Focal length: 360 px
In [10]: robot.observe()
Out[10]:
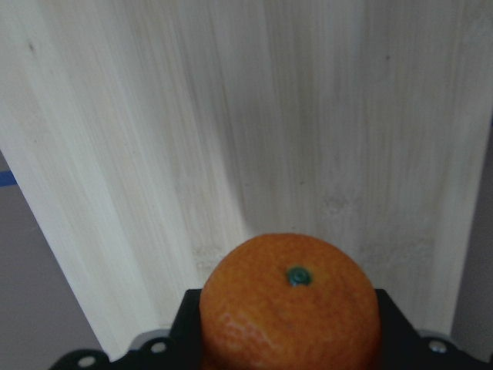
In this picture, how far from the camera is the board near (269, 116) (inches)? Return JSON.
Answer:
{"answer_in": 7}
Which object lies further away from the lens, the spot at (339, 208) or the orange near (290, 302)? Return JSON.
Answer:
{"answer": "spot at (339, 208)"}
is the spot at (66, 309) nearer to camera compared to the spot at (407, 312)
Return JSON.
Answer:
{"answer": false}
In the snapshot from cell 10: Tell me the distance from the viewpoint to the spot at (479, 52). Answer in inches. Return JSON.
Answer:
{"answer_in": 6}
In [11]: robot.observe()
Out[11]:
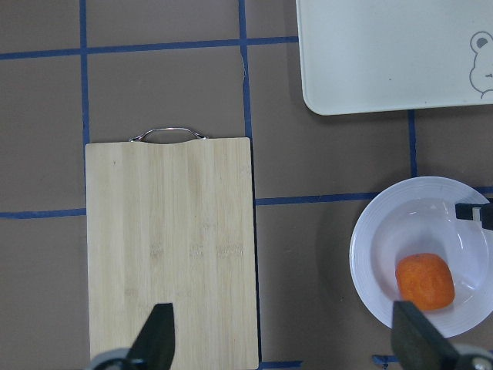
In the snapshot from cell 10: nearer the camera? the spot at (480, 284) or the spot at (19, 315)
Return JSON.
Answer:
{"answer": "spot at (480, 284)"}
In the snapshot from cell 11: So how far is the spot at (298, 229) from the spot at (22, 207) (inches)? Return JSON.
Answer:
{"answer_in": 17}
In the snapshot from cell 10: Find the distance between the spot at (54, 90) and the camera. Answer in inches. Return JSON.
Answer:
{"answer_in": 7}
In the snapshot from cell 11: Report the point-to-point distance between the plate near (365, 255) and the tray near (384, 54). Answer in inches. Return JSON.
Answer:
{"answer_in": 12}
